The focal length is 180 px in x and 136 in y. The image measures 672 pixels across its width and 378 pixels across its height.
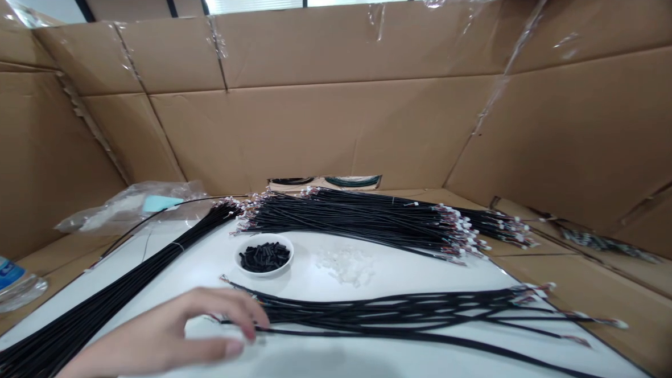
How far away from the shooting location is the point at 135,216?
1.271 ft

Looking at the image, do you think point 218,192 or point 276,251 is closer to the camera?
point 276,251

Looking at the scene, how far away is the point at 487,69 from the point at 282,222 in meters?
0.724

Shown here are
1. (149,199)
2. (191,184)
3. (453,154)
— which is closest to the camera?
(149,199)

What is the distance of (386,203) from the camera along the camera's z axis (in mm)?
574

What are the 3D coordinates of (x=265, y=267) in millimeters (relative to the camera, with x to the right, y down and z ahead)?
(-136, 201, 327)

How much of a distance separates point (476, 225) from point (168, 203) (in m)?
0.824

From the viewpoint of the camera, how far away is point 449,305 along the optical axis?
1.126 ft

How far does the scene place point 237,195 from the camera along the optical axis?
0.598 meters

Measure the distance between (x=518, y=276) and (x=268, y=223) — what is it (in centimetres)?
50.0

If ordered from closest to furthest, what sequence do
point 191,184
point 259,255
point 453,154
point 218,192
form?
point 259,255 < point 191,184 < point 218,192 < point 453,154

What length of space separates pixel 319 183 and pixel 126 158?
70.0 centimetres

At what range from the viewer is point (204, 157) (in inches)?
19.33

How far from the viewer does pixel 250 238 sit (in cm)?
38.1

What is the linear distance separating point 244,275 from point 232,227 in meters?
0.181

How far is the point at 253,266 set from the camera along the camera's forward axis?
12.49 inches

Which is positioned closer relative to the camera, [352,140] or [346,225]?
[346,225]

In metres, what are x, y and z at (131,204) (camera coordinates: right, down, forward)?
(-0.673, 0.071, 0.442)

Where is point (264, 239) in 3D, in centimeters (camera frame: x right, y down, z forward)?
(-16.4, 15.4, 38.8)

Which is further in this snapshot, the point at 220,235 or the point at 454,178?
the point at 454,178

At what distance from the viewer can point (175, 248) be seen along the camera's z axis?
31.0 cm

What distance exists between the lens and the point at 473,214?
0.560 metres

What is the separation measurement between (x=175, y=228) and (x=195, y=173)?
25.5 centimetres
